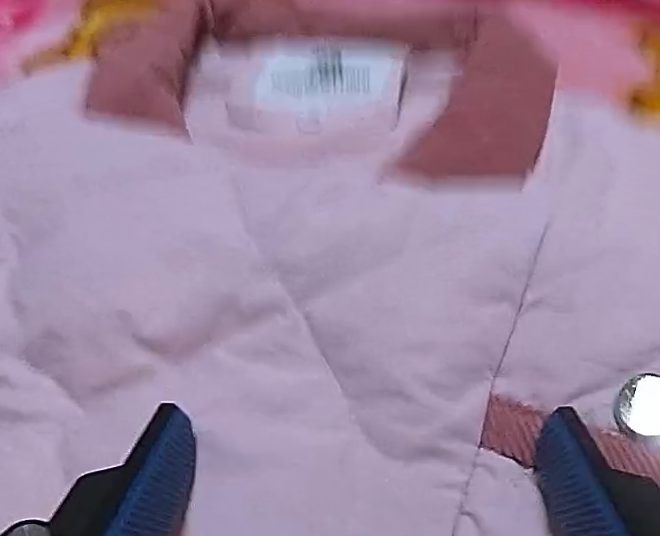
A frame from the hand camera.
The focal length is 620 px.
Which is closer to where the photo was taken from, point <37, 251> or point <587, 528>? point <587, 528>
Which has the larger depth value, point <432, 19> or the silver snap button located at <647, 406>? point <432, 19>
Give the depth of point <507, 159> relative to the camera. No need to be exact. Spell it out. twenty-four centimetres
For this image, determine the depth of the jacket located at <273, 306>. No need to be exact. Spell it out. sixteen centimetres
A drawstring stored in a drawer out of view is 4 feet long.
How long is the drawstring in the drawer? 4 feet
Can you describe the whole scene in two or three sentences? A pale pink garment with a darker, brownish-pink collar lies spread out, with a white label inside the neck. Behind it is a bright pink surface with yellow-gold patterning. Two dark gripper fingers with blue ribbed pads reach in from the bottom of the view.
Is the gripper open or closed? It is open
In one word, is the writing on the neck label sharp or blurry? Blurry
